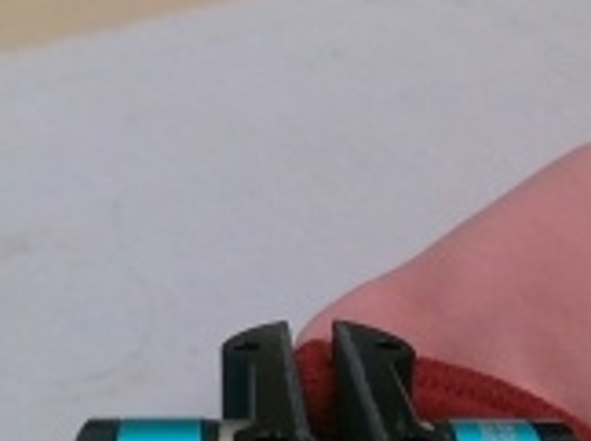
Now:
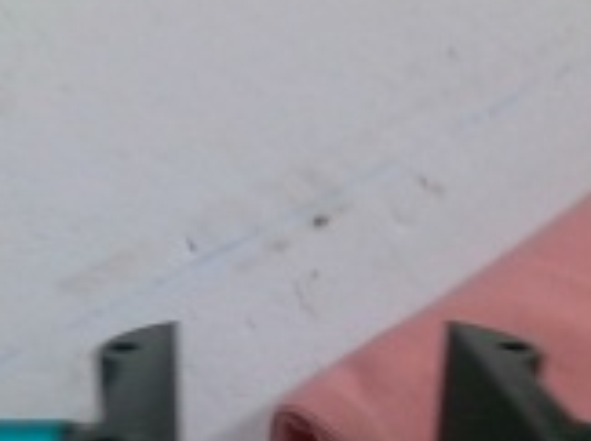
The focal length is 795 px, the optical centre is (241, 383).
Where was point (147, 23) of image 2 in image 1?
[256, 280]
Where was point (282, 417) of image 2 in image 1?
moved
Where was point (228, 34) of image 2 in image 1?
[325, 285]
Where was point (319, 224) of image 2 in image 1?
out of view
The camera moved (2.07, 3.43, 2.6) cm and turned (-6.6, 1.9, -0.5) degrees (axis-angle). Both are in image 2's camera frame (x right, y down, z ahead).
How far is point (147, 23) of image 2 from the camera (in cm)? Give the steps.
Same point in image 1: (256, 280)
Lens distortion: small
With the camera's turn undone = (256, 280) rotated by (6.6, -1.9, 0.5) degrees = (231, 185)
Shift in y = 185 − 23 = 162 px
Pixels from centre = 185 − 383 = -198 px
Depth = (focal length × move down − pixels from centre × move ahead) / shift = (795 × 3.43 − (-198) × 2.6) / 162 = (2726.85 − (-514.8)) / 162 = 3241.65 / 162 = 20.0 cm
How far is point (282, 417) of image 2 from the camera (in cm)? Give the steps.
Same point in image 1: it moved, so can't triangulate
Depth ≈ 13.0 cm
